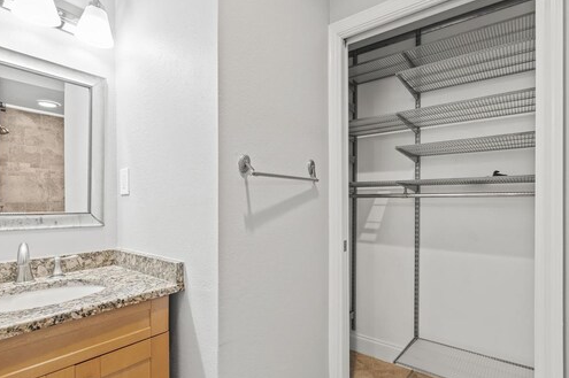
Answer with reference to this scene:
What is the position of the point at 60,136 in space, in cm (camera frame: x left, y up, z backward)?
(100, 23, -145)

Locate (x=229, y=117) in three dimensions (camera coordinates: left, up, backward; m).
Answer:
(0.20, 0.25, -1.17)

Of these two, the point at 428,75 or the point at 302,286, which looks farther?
the point at 428,75

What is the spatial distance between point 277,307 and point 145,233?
669mm

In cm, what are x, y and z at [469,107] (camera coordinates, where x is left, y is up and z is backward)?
(-100, 44, -176)

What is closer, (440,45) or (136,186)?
(136,186)

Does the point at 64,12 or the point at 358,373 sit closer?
the point at 64,12

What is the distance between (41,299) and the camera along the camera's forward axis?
121cm

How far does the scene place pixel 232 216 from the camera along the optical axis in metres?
1.17

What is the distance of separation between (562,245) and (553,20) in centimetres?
77

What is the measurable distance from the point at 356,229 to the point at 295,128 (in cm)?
118

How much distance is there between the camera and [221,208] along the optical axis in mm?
1135

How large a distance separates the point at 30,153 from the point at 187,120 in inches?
28.2

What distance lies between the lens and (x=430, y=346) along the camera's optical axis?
2018 millimetres

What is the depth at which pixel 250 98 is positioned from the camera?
1.26m

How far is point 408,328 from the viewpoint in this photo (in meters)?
2.16

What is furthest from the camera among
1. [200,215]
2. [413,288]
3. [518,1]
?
[413,288]

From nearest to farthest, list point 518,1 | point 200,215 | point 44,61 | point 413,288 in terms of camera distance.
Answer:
point 200,215, point 44,61, point 518,1, point 413,288

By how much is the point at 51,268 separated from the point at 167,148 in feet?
2.35

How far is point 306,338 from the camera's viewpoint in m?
1.51

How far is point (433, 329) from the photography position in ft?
6.79

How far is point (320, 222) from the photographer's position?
162cm

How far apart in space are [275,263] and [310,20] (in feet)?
3.85
